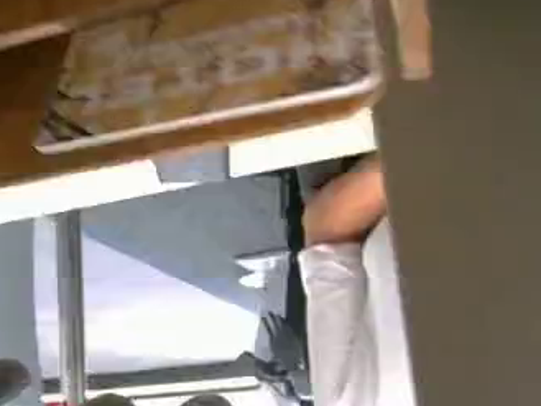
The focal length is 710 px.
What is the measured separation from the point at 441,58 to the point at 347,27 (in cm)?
16.6

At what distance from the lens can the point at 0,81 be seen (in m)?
0.169

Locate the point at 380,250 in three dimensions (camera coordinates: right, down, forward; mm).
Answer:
(121, 56, 872)

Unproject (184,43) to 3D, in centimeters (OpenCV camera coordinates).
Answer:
(-1.5, -2.7, 12.3)

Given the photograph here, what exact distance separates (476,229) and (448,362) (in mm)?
44

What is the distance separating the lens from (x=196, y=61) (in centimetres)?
11.9

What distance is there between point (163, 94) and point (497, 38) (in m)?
0.188

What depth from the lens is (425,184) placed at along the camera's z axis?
23.4 cm

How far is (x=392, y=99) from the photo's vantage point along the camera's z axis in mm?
263

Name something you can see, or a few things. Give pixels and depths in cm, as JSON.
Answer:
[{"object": "card", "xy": [214, 46], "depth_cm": 12.1}]

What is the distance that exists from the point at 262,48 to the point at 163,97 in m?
0.018

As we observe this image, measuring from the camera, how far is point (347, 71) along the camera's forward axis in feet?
0.355

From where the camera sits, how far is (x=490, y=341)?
0.638ft

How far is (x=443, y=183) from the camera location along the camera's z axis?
233 millimetres

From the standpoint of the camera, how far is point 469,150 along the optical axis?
24.0cm
